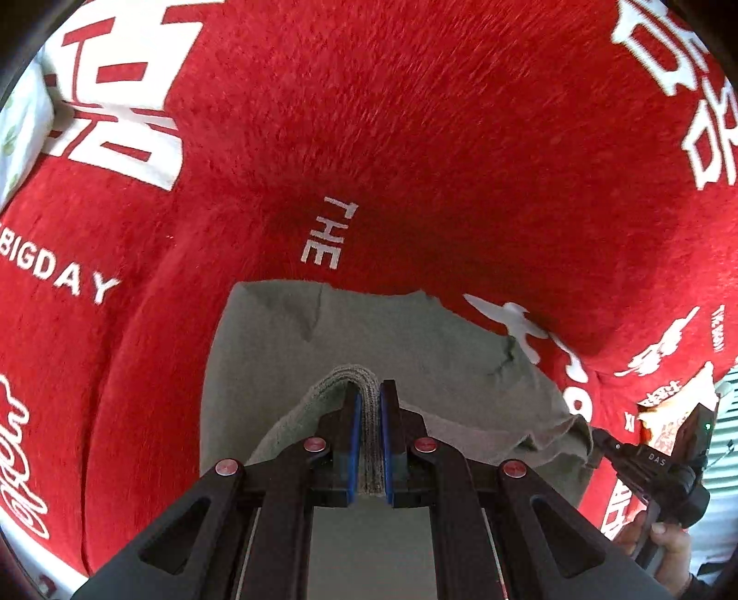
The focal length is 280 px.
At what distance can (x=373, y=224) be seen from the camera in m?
0.269

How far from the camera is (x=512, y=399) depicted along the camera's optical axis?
0.899 feet

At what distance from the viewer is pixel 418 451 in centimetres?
7.6

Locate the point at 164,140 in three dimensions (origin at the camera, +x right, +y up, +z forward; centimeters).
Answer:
(-21.2, 17.0, 20.3)

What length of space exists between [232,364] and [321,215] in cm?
16.3

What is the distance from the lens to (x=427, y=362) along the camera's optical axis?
24.0cm

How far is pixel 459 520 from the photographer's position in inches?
1.85

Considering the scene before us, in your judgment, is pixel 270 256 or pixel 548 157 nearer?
pixel 548 157

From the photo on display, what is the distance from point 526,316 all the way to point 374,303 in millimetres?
230

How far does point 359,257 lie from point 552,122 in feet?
0.651

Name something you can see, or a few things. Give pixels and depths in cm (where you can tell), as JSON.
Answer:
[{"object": "small grey garment", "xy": [369, 333], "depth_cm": 22.5}, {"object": "pale patterned cloth", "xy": [19, 130]}, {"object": "printed packet", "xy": [669, 416]}, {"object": "red sofa cover", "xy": [416, 139]}]

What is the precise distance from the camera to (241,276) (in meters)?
0.213

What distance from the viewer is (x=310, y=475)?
0.068 m

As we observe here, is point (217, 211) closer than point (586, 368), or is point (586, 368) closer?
point (217, 211)

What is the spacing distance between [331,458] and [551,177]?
0.724 feet

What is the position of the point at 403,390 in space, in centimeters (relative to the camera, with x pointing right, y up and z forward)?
(2.7, -7.2, 21.9)

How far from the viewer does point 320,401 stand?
132mm
